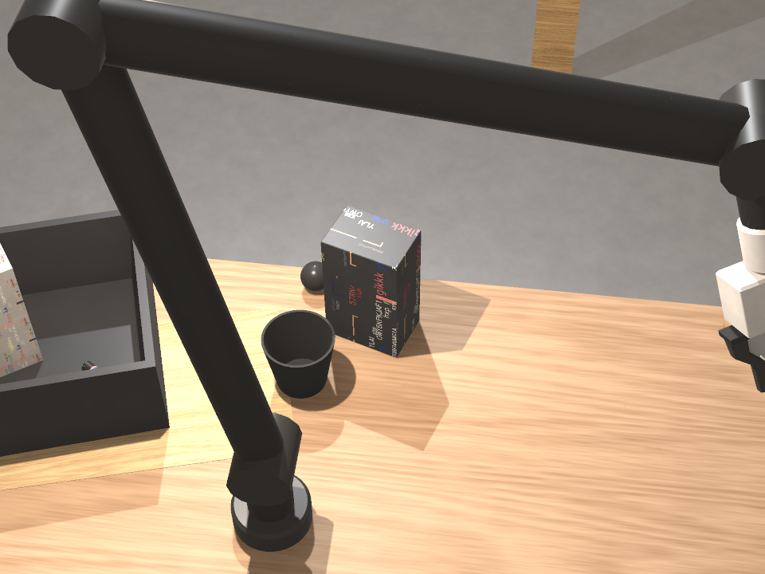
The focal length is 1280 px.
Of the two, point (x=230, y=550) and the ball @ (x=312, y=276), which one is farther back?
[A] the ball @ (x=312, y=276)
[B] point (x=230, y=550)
[A] the ball @ (x=312, y=276)

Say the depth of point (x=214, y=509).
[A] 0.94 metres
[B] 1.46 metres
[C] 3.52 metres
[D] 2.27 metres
[B] 1.46 metres

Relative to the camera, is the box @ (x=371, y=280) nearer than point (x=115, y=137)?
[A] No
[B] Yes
[A] No

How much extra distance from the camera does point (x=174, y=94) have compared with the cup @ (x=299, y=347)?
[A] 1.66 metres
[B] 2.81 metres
[A] 1.66 metres

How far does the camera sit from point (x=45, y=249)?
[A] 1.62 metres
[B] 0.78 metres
[A] 1.62 metres

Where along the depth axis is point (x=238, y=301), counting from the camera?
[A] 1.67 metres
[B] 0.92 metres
[A] 1.67 metres

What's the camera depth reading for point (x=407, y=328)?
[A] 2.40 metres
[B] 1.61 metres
[B] 1.61 metres

